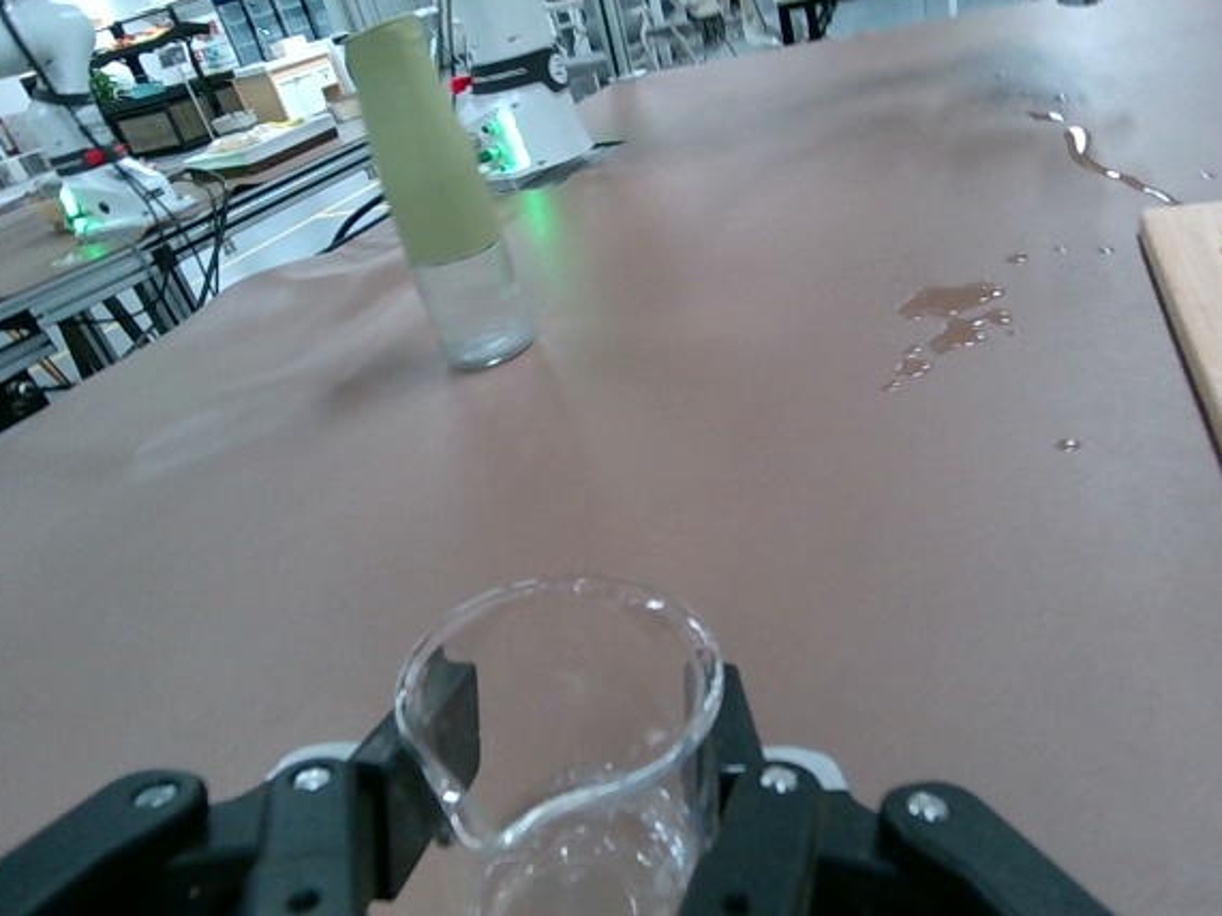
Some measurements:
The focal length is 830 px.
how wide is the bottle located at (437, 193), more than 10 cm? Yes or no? no
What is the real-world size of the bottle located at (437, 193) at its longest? 23.2 cm
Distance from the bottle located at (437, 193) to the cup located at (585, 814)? 47.8 cm
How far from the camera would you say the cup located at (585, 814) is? 13.5 cm
